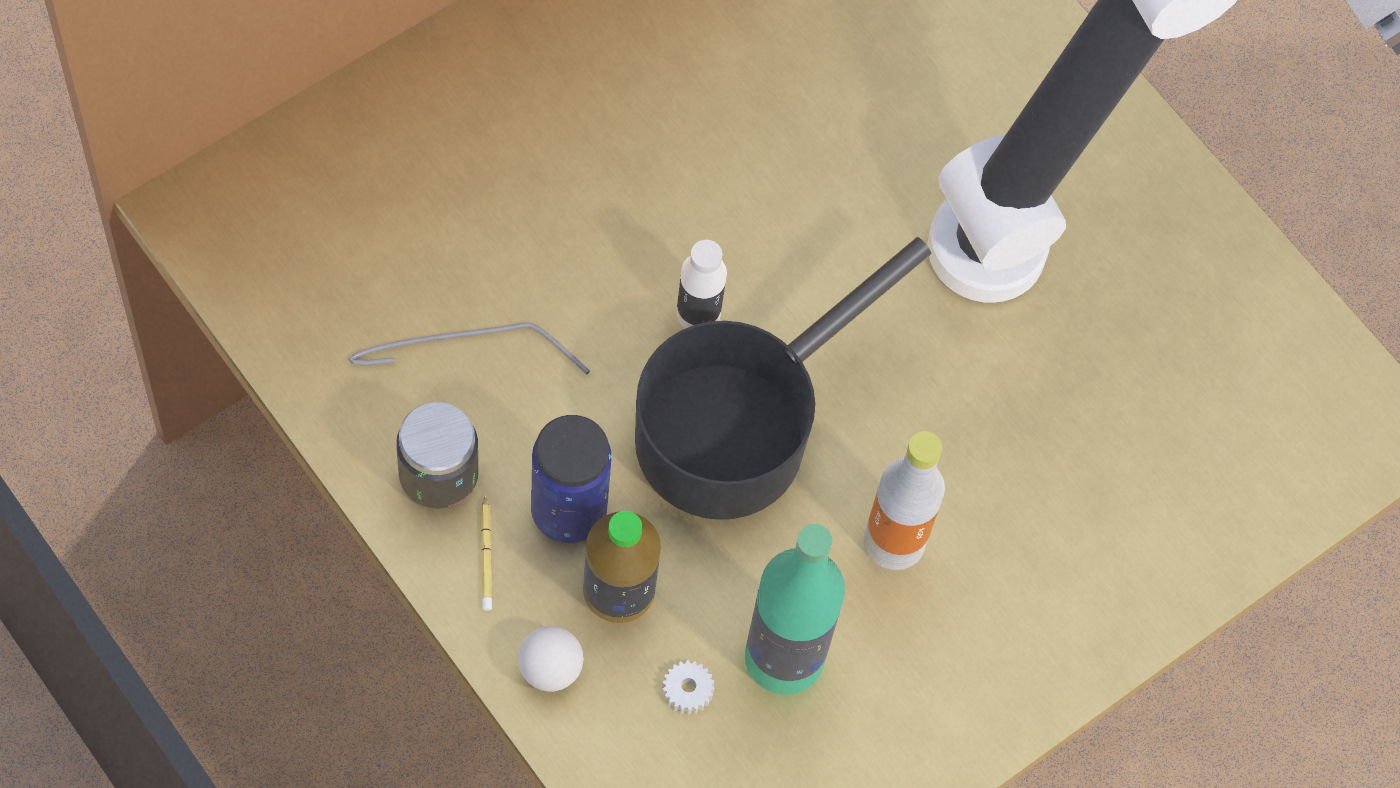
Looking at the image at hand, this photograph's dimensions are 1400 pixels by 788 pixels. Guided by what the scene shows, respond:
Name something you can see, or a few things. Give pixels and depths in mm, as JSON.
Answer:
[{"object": "jar", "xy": [570, 478], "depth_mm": 2749}, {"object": "gear", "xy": [683, 697], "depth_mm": 2815}]

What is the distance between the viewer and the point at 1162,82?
384.0cm

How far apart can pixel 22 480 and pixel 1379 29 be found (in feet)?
5.351

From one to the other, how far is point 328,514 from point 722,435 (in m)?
0.755

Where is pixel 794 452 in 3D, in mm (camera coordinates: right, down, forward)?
(89, 55, 2835)

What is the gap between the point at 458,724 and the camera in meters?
3.434

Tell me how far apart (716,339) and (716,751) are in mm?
400

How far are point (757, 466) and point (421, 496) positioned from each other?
32.7 centimetres

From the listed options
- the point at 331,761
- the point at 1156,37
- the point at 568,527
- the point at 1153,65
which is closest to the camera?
the point at 1156,37

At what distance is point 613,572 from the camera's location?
2.750 m

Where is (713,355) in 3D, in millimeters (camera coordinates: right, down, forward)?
(13, -38, 2946)

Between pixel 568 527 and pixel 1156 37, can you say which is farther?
pixel 568 527

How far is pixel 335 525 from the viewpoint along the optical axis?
11.562ft

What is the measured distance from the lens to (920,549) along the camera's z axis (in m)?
2.866

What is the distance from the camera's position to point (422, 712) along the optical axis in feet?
11.276

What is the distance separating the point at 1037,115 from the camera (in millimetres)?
2801

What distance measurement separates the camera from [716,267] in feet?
9.445

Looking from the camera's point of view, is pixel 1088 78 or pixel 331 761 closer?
pixel 1088 78
